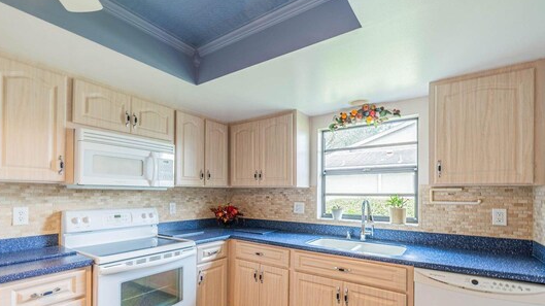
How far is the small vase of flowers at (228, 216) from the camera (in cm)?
332.8
